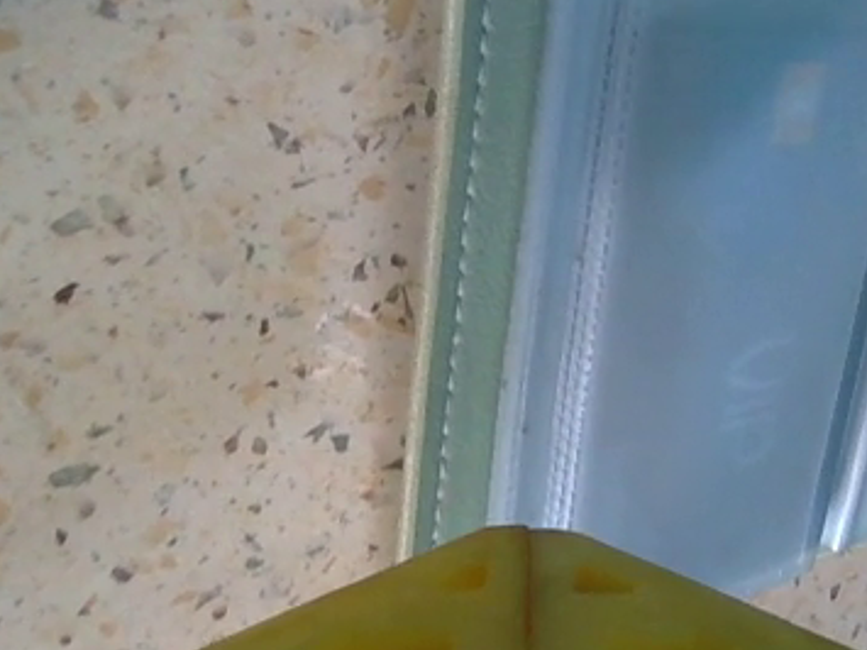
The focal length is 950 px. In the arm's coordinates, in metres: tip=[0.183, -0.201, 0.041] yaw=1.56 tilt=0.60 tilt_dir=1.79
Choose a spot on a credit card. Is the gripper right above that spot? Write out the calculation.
Credit card: pixel (741, 289)
Spot straight below the gripper: (418, 469)
Error right in the image ≈ 0.047 m
Error up in the image ≈ 0.014 m
Image right, in the arm's axes = (cos(yaw), sin(yaw)) = (cos(1.56), sin(1.56)) = (0.011, 1.000)
Image up, in the arm's axes = (-sin(yaw), cos(yaw)) = (-1.000, 0.011)
Move = error right * image right + error up * image up = 0.047 * (0.011, 1.000) + 0.014 * (-1.000, 0.011) = (-0.013, 0.047) m
Target = tip + move = (0.183, -0.201) + (-0.013, 0.047) = (0.170, -0.154) m
Length of the move = sqrt((-0.013)^2 + 0.047^2) = 0.049 m
Lined up (within 0.02 m)? 0.049 >= 0.02, so no
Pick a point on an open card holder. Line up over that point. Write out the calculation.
Open card holder: pixel (467, 260)
Spot straight below the gripper: (418, 469)
Error right in the image ≈ 0.007 m
Error up in the image ≈ 0.026 m
Image right, in the arm's axes = (cos(yaw), sin(yaw)) = (cos(1.56), sin(1.56)) = (0.011, 1.000)
Image up, in the arm's axes = (-sin(yaw), cos(yaw)) = (-1.000, 0.011)
Move = error right * image right + error up * image up = 0.007 * (0.011, 1.000) + 0.026 * (-1.000, 0.011) = (-0.026, 0.007) m
Target = tip + move = (0.183, -0.201) + (-0.026, 0.007) = (0.157, -0.194) m
Length of the move = sqrt((-0.026)^2 + 0.007^2) = 0.027 m
Lined up before moving (within 0.02 m)? 0.027 >= 0.02, so no
